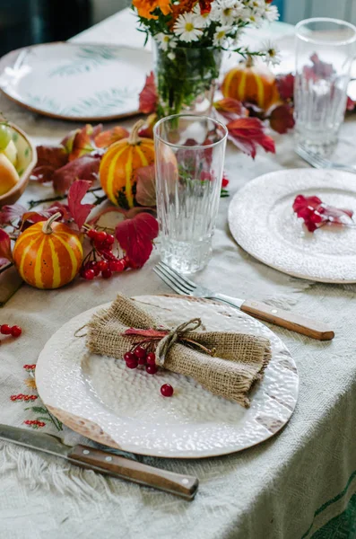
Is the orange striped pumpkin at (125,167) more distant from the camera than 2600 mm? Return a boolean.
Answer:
False
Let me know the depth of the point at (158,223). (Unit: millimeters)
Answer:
About 1162 mm.
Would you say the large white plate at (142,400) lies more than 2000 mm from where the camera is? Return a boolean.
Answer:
False
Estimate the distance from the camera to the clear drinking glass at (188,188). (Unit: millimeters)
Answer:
About 1124 mm.
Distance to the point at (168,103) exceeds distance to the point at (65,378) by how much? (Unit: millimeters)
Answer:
About 347 mm.
